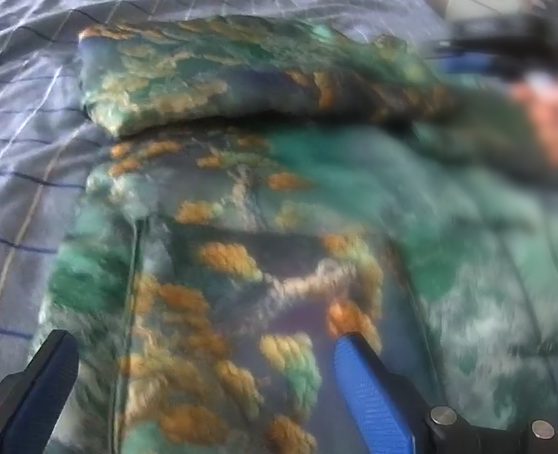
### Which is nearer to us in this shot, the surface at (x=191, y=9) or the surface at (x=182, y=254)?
The surface at (x=182, y=254)

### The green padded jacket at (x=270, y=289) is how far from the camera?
0.178 m

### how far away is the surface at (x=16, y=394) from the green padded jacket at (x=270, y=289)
0.123 m

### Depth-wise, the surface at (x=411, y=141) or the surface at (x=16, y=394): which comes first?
The surface at (x=16, y=394)

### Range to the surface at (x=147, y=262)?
0.170 m

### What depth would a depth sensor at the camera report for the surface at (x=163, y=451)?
0.116 m

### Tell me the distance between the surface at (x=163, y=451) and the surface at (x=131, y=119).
0.202 m

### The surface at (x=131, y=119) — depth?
0.235 m

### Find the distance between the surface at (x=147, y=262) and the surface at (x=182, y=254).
0.018 m

